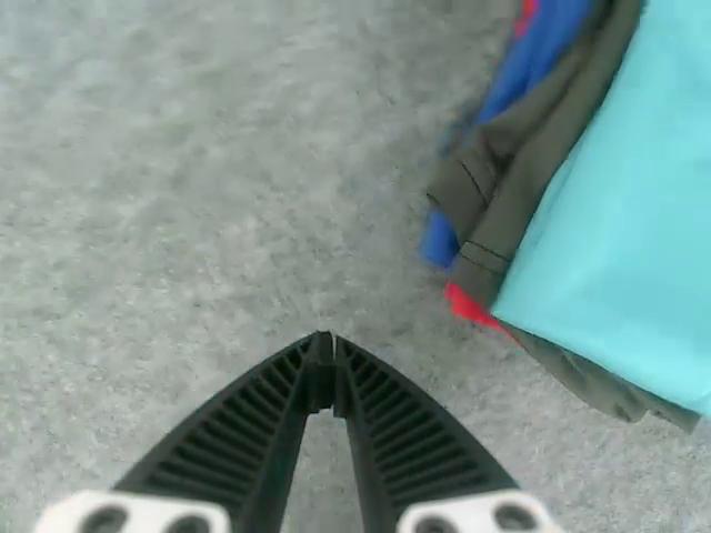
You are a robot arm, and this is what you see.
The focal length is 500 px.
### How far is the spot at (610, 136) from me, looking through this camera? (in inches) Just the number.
7.2

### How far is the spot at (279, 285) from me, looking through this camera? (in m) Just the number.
0.264

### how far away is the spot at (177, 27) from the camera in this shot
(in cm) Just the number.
24.6

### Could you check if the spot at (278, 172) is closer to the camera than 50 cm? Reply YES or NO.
YES

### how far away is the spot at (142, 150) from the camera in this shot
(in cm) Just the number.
25.5

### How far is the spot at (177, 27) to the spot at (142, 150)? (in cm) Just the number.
6.3

